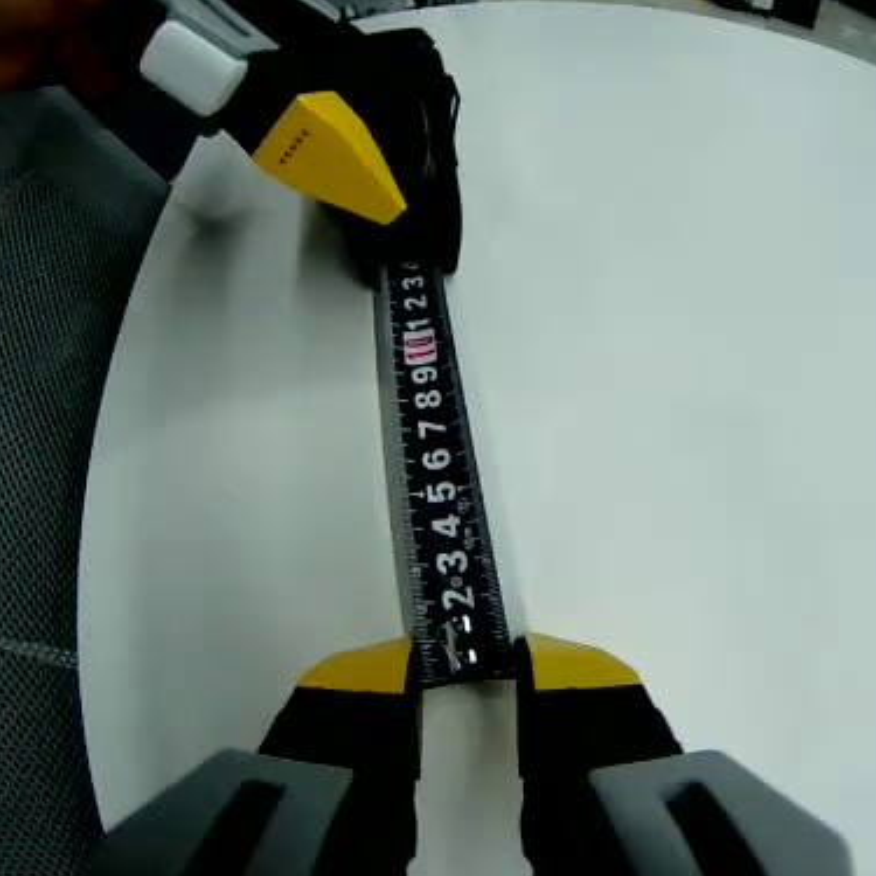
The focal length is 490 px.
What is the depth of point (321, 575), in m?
0.138
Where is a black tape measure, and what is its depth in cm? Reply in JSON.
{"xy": [447, 559], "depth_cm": 12.5}
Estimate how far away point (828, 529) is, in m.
0.136
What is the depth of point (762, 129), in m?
0.260
